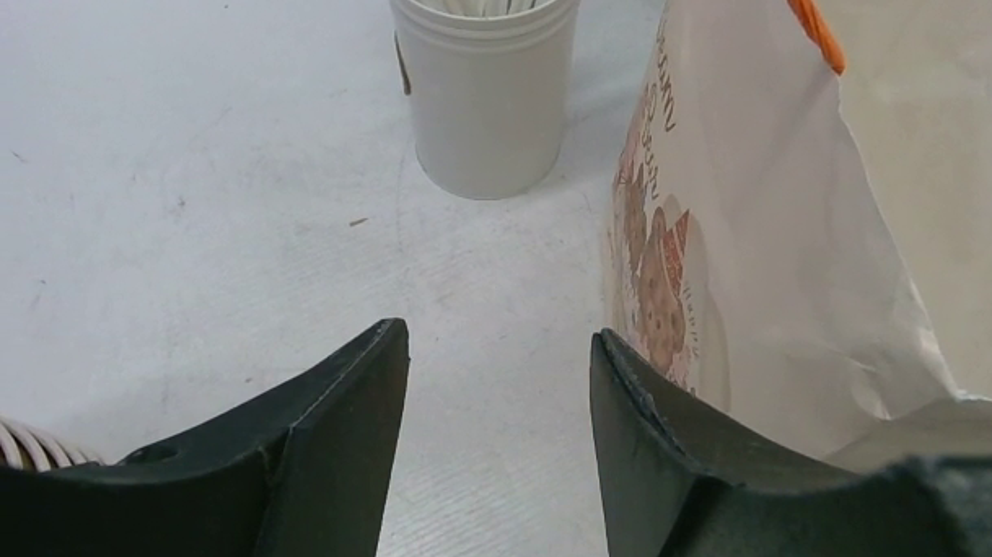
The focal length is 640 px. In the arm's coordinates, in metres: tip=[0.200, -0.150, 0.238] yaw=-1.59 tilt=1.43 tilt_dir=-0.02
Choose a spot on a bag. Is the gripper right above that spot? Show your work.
Bag: pixel (826, 233)
Going straight down, the gripper lands at: (497, 515)
Gap right in the image: about 0.067 m
Gap up in the image: about 0.011 m
Image right, in the arm's axes = (cos(yaw), sin(yaw)) = (cos(-1.59), sin(-1.59)) = (-0.019, -1.000)
Image up, in the arm's axes = (-sin(yaw), cos(yaw)) = (1.000, -0.019)
Move = gap right * image right + gap up * image up = 0.067 * (-0.019, -1.000) + 0.011 * (1.000, -0.019) = (0.010, -0.067) m
New position = tip + move = (0.200, -0.150) + (0.010, -0.067) = (0.210, -0.217) m
Length of the move = sqrt(0.010^2 + (-0.067)^2) = 0.068 m
Lined up (within 0.02 m)? 0.068 >= 0.02, so no
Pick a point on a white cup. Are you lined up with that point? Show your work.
White cup: pixel (486, 77)
Going straight down, the gripper lands at: (497, 515)
Gap right in the image: about -0.013 m
Gap up in the image: about 0.206 m
Image right, in the arm's axes = (cos(yaw), sin(yaw)) = (cos(-1.59), sin(-1.59)) = (-0.019, -1.000)
Image up, in the arm's axes = (-sin(yaw), cos(yaw)) = (1.000, -0.019)
Move = gap right * image right + gap up * image up = -0.013 * (-0.019, -1.000) + 0.206 * (1.000, -0.019) = (0.206, 0.009) m
New position = tip + move = (0.200, -0.150) + (0.206, 0.009) = (0.406, -0.141) m
Length of the move = sqrt(0.206^2 + 0.009^2) = 0.206 m
Lined up (within 0.02 m)? 0.206 >= 0.02, so no
